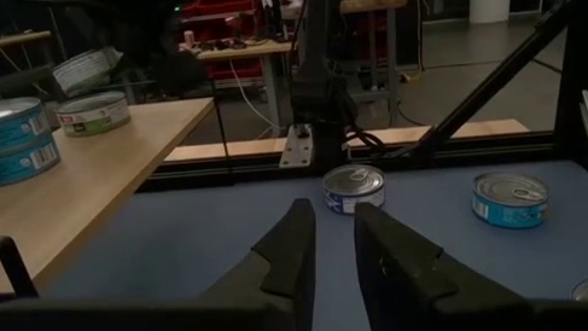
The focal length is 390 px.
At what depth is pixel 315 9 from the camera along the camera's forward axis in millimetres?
562

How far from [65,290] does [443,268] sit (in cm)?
50.0

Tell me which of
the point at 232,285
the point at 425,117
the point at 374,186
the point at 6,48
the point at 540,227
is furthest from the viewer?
the point at 6,48

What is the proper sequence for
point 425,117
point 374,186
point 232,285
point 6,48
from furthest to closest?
point 6,48
point 425,117
point 374,186
point 232,285

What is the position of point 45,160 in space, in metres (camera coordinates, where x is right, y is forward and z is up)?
(-0.251, 0.399, 0.006)

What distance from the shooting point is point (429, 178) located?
58.1cm

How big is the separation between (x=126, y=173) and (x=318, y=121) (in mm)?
319

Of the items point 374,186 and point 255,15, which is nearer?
point 374,186

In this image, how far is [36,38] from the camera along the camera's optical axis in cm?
363.1

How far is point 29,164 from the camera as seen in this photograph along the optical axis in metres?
0.386

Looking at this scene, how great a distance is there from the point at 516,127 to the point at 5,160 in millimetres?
744

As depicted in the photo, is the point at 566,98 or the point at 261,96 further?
the point at 261,96

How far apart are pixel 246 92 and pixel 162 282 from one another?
3.364 metres

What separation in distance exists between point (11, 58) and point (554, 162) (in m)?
4.343

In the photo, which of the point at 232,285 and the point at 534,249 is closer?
the point at 232,285

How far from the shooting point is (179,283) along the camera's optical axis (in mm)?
441

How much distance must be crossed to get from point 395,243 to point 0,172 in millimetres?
414

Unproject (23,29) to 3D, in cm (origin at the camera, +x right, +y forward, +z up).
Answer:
(-263.2, 380.6, 132.5)

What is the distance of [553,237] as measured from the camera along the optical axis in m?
0.424

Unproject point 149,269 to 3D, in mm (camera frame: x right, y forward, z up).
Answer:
(-172, 472, -124)

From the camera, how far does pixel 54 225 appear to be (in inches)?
11.52

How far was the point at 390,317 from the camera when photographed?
0.078 metres

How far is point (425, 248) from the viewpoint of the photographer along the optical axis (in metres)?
0.078
